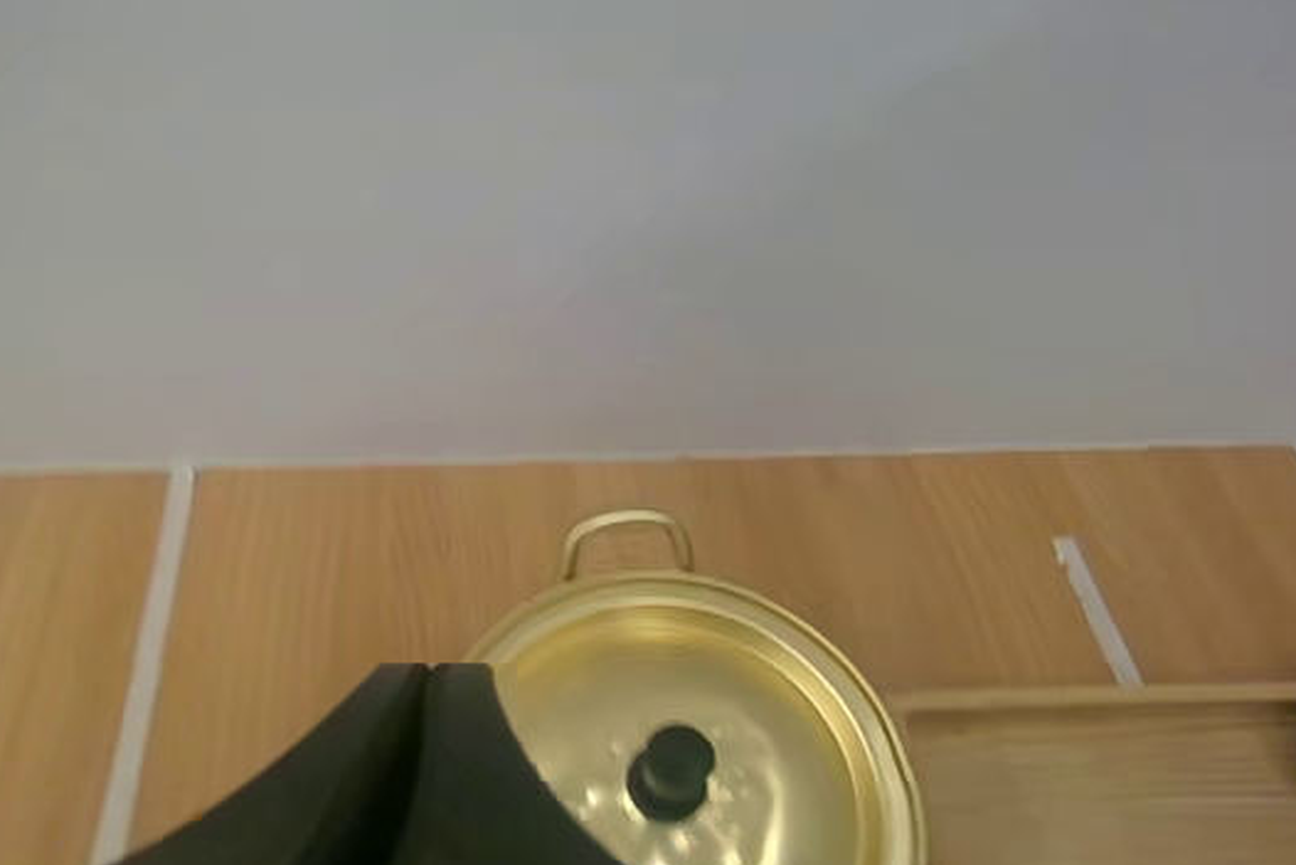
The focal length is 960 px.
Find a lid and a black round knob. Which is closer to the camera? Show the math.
Lid: at (696, 723), depth ≈ 34.2 cm
Black round knob: at (668, 775), depth ≈ 30.4 cm
Comparison: 30.4 < 34.2
Closer to the camera: black round knob
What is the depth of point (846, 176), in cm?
37.7
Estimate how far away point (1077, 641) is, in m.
0.452
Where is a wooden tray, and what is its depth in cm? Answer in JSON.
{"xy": [1117, 834], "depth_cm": 38.6}
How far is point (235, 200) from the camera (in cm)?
37.0
